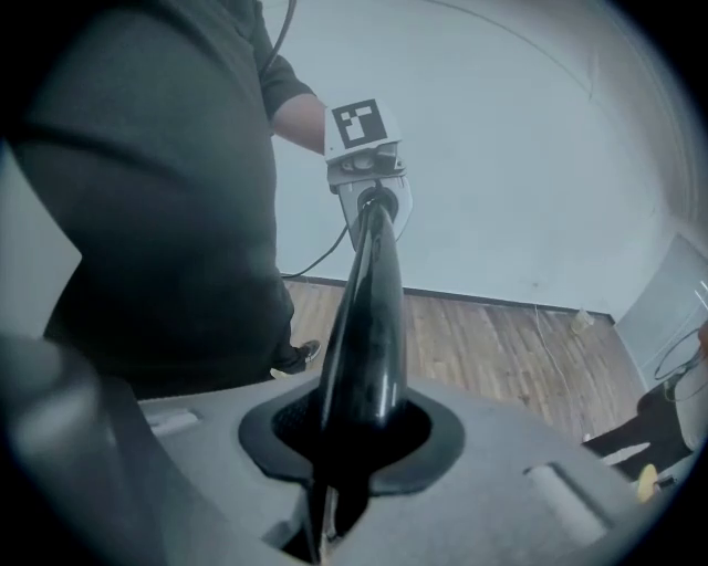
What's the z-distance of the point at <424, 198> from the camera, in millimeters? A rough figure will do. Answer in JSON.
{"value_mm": 946}
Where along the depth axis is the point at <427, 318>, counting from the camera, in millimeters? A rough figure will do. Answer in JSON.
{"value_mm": 1268}
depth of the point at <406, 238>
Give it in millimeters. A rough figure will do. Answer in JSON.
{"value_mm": 1136}
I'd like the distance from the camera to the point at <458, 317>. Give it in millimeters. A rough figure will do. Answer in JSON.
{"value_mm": 1281}
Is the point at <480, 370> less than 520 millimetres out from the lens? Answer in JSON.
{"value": false}
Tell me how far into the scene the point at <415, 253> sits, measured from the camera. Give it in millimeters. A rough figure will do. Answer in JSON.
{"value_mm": 1206}
